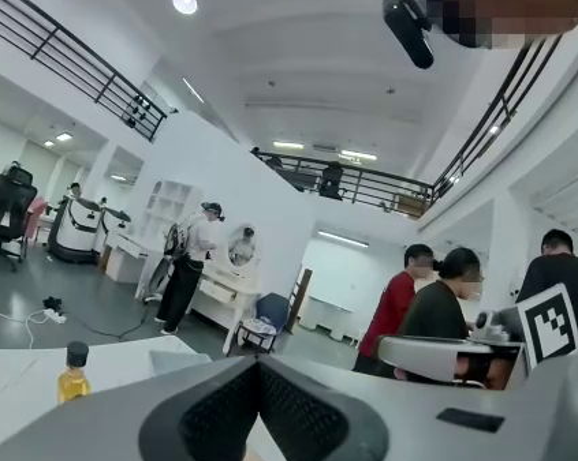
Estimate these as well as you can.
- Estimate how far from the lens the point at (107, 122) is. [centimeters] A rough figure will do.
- 235 cm
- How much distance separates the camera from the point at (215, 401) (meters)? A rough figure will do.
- 0.06 m
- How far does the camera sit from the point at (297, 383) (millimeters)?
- 73 mm
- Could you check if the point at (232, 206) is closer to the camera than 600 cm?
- Yes
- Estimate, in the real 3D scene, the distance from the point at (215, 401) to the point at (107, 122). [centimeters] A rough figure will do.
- 408 cm
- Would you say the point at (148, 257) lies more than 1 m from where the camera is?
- Yes
